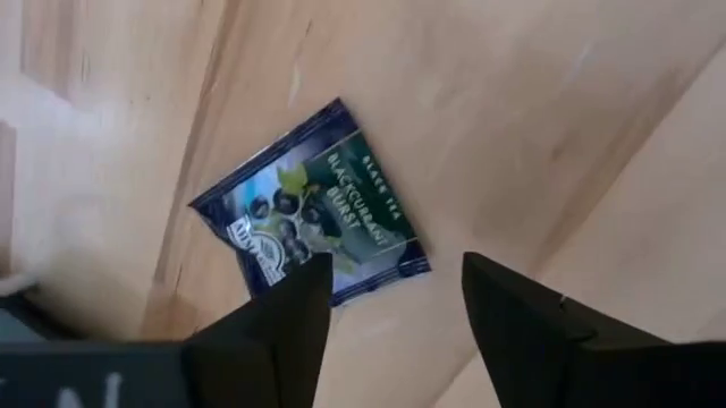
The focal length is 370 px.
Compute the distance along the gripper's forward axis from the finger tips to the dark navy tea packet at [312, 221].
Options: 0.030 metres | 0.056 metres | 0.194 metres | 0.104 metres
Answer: 0.030 metres
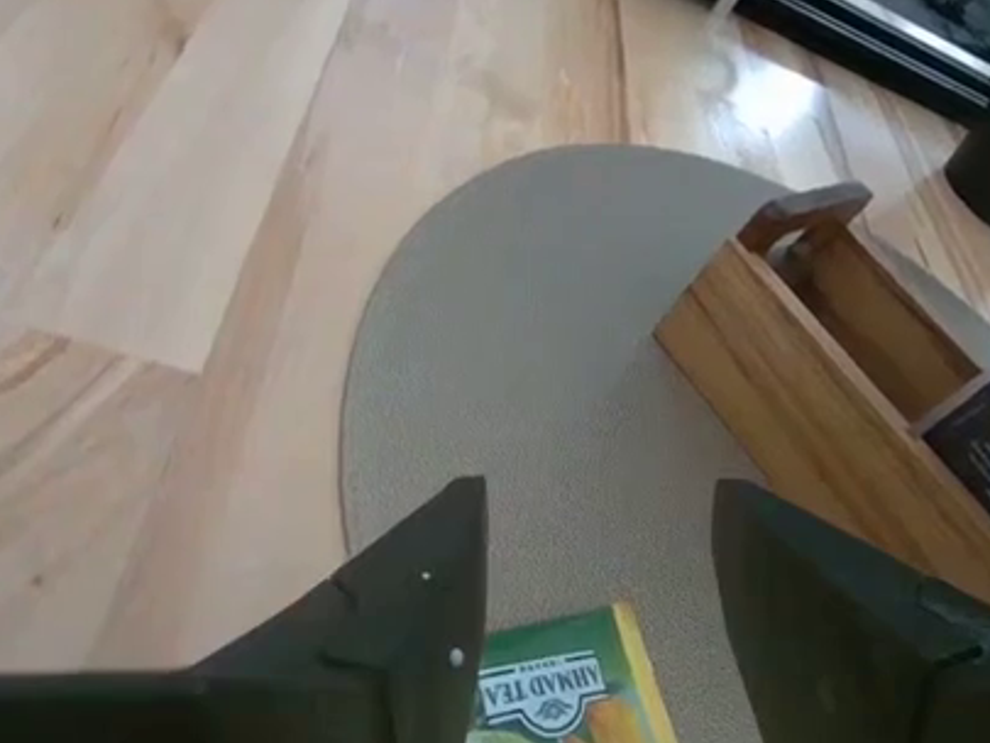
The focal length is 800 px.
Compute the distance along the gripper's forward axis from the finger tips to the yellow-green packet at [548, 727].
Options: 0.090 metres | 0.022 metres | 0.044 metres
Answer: 0.044 metres
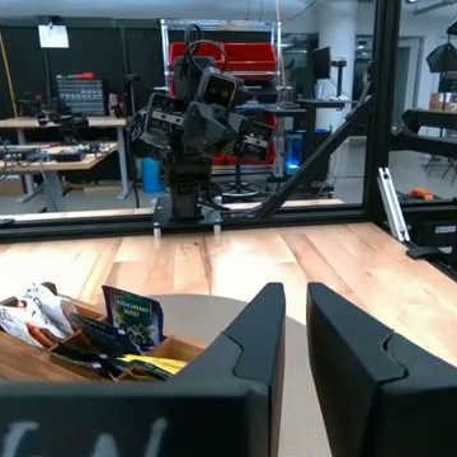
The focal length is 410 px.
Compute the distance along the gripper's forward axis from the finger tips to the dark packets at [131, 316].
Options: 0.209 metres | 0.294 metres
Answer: 0.209 metres
